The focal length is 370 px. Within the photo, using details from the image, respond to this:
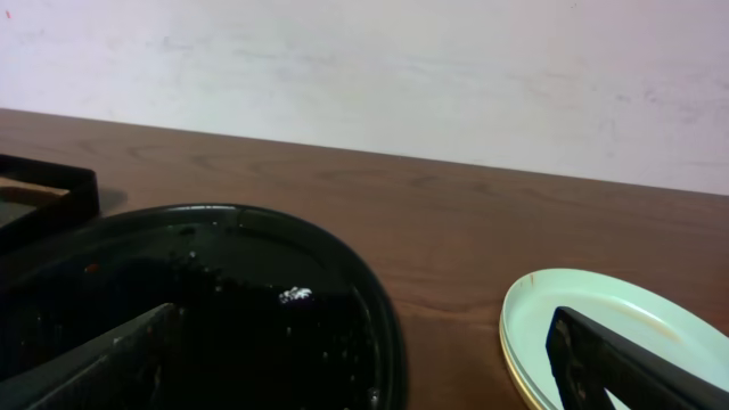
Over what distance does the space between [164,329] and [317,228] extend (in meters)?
0.305

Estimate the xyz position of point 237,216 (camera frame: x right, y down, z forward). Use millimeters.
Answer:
(-135, 15, 402)

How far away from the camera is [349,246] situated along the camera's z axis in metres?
0.395

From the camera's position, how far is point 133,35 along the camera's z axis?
57.5cm

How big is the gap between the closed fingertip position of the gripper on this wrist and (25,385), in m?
0.065

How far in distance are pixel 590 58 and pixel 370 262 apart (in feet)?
1.411

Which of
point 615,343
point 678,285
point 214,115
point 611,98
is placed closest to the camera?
point 615,343

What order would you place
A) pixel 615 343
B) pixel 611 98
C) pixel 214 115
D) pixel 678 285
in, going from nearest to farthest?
1. pixel 615 343
2. pixel 678 285
3. pixel 611 98
4. pixel 214 115

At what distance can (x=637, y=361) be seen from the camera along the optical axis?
2.64 inches

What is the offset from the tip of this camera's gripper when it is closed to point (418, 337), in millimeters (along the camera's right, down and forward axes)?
(47, 74, 204)

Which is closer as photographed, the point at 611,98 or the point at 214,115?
the point at 611,98

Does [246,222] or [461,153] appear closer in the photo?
[246,222]

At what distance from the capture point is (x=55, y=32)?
0.593m

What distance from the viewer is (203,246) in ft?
1.223

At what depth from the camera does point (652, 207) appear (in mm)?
520

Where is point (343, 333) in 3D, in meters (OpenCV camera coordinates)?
(-0.014, 0.103, 0.294)

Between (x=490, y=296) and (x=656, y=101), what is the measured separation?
0.426 metres

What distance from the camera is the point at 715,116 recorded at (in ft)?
1.727

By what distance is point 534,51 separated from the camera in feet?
1.699

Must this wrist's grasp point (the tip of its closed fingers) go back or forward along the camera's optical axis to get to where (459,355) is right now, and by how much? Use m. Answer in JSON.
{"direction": "forward", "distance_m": 0.192}

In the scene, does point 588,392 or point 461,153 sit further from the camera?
point 461,153

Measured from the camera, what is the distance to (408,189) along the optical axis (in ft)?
1.691

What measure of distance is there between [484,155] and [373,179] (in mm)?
201

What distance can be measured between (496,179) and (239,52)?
0.437 meters

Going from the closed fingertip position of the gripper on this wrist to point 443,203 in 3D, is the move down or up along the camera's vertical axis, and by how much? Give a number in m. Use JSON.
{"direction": "up", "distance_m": 0.035}

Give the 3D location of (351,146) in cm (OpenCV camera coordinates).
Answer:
(-1.6, -9.4, 61.3)

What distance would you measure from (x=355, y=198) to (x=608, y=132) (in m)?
0.405
